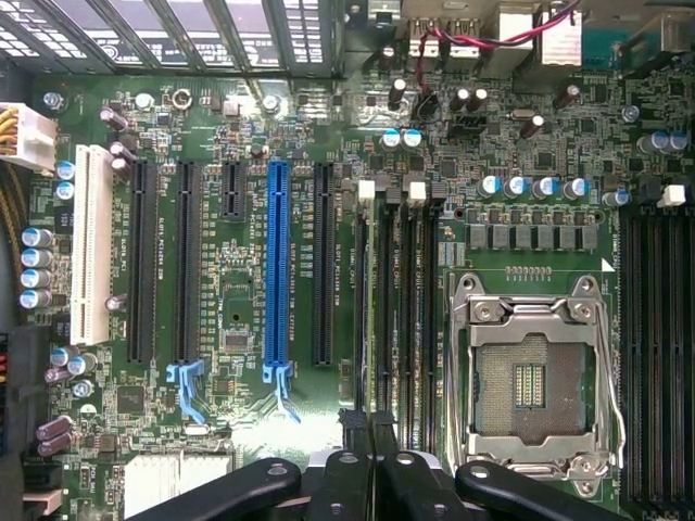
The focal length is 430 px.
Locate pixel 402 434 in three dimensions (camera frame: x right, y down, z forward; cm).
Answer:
(2.5, 7.7, 19.5)

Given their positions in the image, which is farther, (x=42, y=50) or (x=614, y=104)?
(x=614, y=104)

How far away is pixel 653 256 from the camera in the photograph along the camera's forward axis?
20.1 cm

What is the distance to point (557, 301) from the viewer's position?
0.198 meters

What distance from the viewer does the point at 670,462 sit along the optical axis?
7.79 inches

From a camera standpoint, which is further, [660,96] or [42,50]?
[660,96]

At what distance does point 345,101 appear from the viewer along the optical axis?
0.201 meters

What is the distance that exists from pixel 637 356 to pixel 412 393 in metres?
0.108

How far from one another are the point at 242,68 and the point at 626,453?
0.827ft

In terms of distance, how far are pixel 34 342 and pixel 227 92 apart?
14.0 centimetres

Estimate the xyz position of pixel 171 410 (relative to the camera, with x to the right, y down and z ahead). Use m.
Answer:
(-0.080, 0.067, 0.195)

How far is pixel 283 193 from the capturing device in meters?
0.190

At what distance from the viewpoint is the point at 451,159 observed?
202mm

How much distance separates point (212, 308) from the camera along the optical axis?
197mm

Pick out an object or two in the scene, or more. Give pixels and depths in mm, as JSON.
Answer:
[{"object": "cpu socket", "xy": [533, 380], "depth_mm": 197}, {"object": "motherboard", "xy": [228, 271], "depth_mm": 197}]

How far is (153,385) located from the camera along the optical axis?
195 mm

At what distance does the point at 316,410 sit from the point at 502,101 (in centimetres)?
17.0
